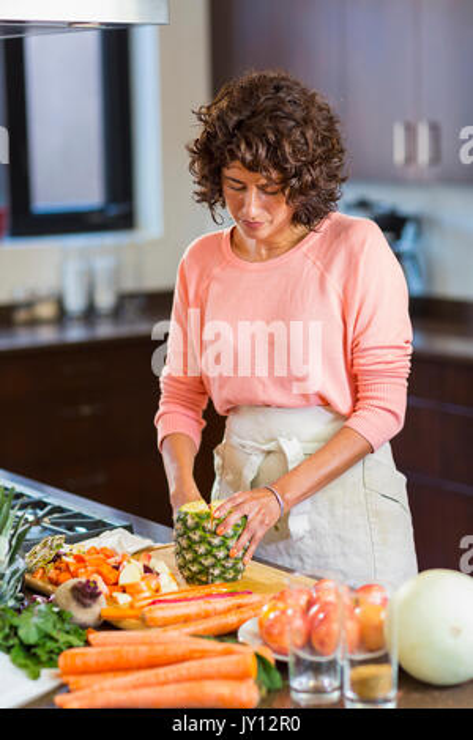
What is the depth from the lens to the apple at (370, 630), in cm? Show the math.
Edges: (370, 602), (370, 652)
True size across the line of sight ≈ 5.9 cm
Size in the image = 652 − 602 = 50 px
Focal length ≈ 1670 px
Depth = focal length × true size / size in the image = 1670 × 5.9 / 50 = 197.1 cm
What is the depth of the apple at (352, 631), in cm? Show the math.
Edges: (351, 602), (351, 654)
True size across the line of sight ≈ 6.1 cm
Size in the image = 654 − 602 = 52 px
Depth = focal length × true size / size in the image = 1670 × 6.1 / 52 = 195.9 cm
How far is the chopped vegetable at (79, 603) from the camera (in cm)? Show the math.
Edges: (52, 600), (105, 600)
True size across the line of sight ≈ 7.2 cm
Size in the image = 105 − 52 = 53 px
Depth = focal length × true size / size in the image = 1670 × 7.2 / 53 = 226.9 cm
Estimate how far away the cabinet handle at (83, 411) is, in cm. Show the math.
Edges: (61, 410), (101, 410)
True size across the line of sight ≈ 11.4 cm
Size in the image = 101 − 61 = 40 px
Depth = focal length × true size / size in the image = 1670 × 11.4 / 40 = 475.9 cm
